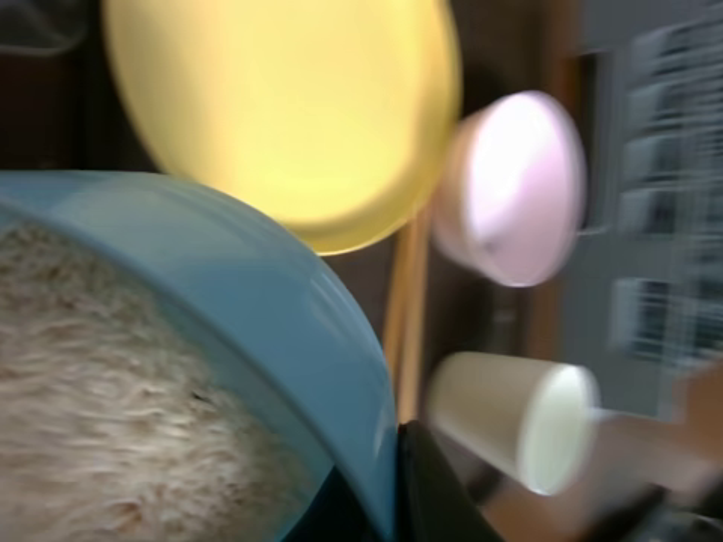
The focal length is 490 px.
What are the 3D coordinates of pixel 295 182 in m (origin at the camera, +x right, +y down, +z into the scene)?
(-0.034, -0.045, 0.254)

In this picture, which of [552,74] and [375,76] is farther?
[552,74]

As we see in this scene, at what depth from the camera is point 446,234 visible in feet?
0.971

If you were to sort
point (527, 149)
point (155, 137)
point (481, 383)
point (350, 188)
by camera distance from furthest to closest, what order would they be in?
1. point (527, 149)
2. point (481, 383)
3. point (350, 188)
4. point (155, 137)

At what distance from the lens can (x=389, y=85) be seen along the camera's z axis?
28.3 cm

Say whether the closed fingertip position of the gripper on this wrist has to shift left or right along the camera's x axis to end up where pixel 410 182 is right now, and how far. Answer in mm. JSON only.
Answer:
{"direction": "right", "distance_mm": 25}

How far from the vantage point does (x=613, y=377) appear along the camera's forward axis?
38.9 cm

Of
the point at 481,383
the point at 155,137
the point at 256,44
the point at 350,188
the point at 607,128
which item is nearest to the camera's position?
the point at 155,137

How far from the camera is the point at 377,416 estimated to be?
0.263ft

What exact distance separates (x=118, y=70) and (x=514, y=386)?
0.825 ft

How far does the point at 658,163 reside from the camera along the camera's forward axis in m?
0.358

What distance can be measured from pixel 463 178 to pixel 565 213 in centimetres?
11.1

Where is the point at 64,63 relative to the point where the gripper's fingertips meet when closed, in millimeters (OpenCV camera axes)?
(-117, -113, 96)

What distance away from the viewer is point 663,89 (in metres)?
0.354

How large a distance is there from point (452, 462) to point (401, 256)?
6.62 inches

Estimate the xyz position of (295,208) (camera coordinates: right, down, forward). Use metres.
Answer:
(-0.034, -0.032, 0.255)

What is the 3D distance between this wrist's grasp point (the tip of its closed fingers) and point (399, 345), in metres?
0.216

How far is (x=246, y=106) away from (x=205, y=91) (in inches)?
0.79

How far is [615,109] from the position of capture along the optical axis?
1.246 ft

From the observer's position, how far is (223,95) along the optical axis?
22.6cm

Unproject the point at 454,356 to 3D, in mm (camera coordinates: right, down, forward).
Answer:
(66, 60, 344)

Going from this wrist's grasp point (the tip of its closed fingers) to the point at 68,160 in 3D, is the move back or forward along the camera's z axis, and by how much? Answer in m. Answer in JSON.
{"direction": "forward", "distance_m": 0.100}

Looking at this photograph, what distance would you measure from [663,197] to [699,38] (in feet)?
0.374

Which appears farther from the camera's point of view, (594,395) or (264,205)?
(594,395)

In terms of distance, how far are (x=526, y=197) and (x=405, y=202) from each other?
11.9 centimetres

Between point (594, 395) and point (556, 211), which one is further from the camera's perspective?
point (594, 395)

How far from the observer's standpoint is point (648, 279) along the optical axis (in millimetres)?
368
